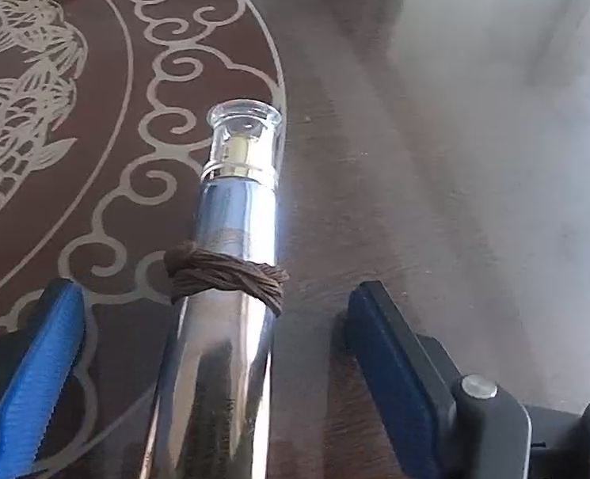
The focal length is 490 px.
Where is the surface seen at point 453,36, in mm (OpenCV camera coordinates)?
(77, -91, 205)

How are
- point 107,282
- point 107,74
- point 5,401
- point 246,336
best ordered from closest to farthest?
point 5,401
point 246,336
point 107,282
point 107,74

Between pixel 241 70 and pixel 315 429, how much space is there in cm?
12.8

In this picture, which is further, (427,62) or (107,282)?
(427,62)

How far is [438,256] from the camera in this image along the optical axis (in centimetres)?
14.7

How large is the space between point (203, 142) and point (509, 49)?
6.16 inches

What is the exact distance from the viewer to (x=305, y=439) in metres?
0.117

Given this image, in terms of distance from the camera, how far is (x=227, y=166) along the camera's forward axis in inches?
5.06

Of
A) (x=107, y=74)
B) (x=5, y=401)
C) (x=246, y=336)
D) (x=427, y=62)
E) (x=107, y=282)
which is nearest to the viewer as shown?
(x=5, y=401)

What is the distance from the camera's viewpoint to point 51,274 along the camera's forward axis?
12.6 centimetres

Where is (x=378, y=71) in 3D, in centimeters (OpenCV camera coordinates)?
(3.5, -6.5, 18.5)

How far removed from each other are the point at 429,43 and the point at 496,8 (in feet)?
0.220

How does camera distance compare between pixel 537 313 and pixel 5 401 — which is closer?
pixel 5 401

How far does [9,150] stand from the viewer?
0.143 meters

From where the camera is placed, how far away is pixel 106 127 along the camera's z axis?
0.503 ft

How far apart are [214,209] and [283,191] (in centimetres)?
3.6

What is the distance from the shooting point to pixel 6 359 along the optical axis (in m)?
0.080

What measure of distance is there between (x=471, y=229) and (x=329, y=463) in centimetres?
8.6

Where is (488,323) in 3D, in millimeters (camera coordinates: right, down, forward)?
(59, 27, 139)

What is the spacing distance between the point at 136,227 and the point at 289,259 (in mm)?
45

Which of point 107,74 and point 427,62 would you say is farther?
point 427,62

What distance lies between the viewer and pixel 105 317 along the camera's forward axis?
4.85 inches

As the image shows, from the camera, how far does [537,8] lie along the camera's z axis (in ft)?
0.767
